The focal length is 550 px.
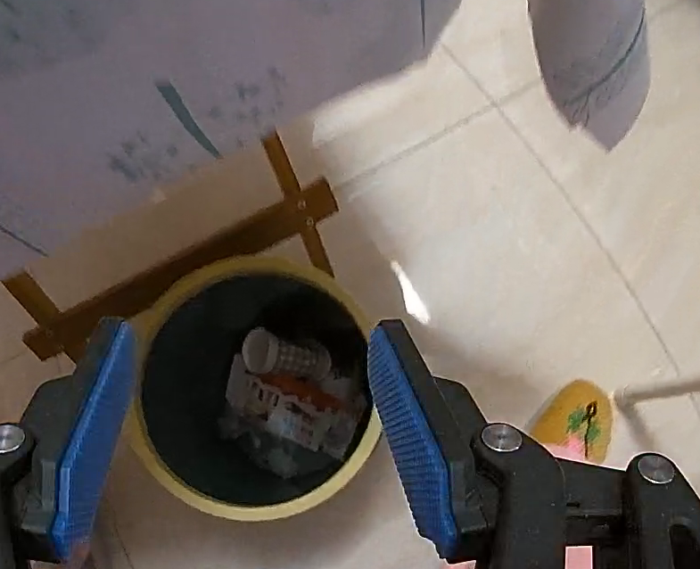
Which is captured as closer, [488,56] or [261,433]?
[261,433]

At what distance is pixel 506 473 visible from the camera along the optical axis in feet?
0.256

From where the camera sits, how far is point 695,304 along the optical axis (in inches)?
30.35

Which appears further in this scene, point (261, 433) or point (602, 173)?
point (602, 173)

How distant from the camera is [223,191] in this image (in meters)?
0.868

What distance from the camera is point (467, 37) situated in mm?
921

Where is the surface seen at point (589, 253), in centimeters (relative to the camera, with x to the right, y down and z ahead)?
(37.9, -3.5, 80.1)

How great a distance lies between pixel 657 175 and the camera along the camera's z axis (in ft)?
2.721

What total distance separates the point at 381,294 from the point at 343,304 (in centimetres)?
28.1

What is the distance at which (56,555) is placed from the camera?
0.062 meters

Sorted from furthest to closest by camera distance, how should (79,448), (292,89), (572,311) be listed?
(572,311) > (292,89) > (79,448)

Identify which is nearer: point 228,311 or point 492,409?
point 228,311

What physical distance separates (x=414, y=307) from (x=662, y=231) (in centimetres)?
44.6

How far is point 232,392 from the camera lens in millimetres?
669

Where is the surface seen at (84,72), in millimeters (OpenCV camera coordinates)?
(-96, -76, 171)

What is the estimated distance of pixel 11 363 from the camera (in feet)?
2.562

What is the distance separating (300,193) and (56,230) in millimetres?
439

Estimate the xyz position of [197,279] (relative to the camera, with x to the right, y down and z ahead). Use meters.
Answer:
(-0.149, -0.003, 0.523)

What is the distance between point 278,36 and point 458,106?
73.3 centimetres

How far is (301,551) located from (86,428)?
0.703 meters

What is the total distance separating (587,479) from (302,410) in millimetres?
597

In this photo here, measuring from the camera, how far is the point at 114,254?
844 millimetres

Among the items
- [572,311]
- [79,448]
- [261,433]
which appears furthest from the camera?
[572,311]
